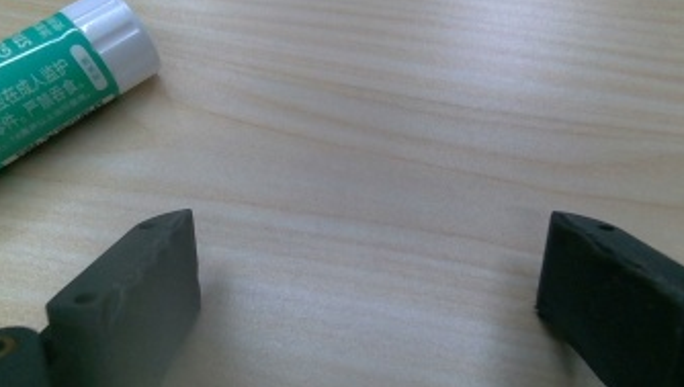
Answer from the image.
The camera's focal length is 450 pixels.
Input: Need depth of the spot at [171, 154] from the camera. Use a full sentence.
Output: The distance from the camera to the spot at [171, 154] is 12.4cm.
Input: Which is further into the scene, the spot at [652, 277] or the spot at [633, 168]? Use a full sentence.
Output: Measured from the camera, the farther of the spot at [652, 277] and the spot at [633, 168] is the spot at [633, 168].
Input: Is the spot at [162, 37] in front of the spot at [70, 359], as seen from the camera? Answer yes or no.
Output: No
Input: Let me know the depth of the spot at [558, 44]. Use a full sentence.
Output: The camera's distance to the spot at [558, 44] comes out to 15.3cm.
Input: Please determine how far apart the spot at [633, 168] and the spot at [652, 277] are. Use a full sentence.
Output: From the spot at [633, 168] to the spot at [652, 277] it is 7.5cm.
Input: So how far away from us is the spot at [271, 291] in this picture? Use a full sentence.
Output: The z-distance from the camera to the spot at [271, 291] is 10.5cm.
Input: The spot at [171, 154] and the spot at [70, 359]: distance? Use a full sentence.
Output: Taking depth into account, the spot at [171, 154] and the spot at [70, 359] are 7.5cm apart.
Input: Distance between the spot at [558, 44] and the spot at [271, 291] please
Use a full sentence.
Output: Taking depth into account, the spot at [558, 44] and the spot at [271, 291] are 12.6cm apart.
